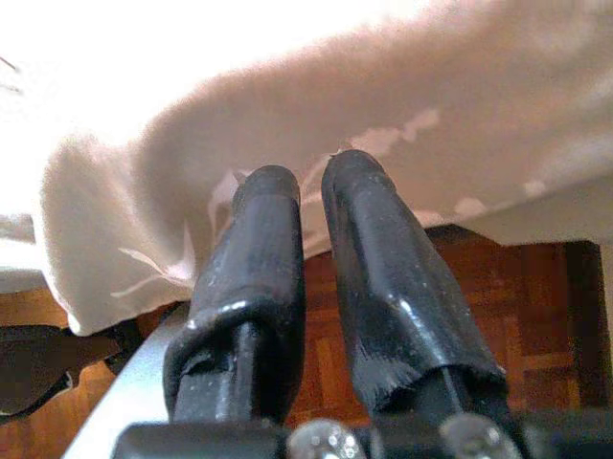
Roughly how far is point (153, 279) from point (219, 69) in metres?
0.116

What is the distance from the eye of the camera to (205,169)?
144 mm

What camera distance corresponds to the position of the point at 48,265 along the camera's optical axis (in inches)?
6.94

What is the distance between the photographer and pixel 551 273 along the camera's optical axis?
88.9 cm

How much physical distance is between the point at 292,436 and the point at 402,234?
0.035 m

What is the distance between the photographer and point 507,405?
62 millimetres

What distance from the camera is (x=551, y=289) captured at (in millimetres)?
890

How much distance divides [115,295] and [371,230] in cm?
17.0

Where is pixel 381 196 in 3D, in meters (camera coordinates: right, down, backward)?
(0.014, -0.005, -0.071)

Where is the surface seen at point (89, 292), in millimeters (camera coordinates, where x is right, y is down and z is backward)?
(-108, 34, -191)

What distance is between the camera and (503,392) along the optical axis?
2.46 inches

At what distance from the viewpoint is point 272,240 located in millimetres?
63

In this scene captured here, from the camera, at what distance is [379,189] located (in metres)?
0.073

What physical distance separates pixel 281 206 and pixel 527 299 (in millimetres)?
994

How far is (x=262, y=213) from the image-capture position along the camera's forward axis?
0.067 metres

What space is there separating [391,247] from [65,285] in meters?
0.179

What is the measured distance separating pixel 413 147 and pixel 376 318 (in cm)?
10.9

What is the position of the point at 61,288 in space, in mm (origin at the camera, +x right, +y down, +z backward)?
(-117, 31, -183)
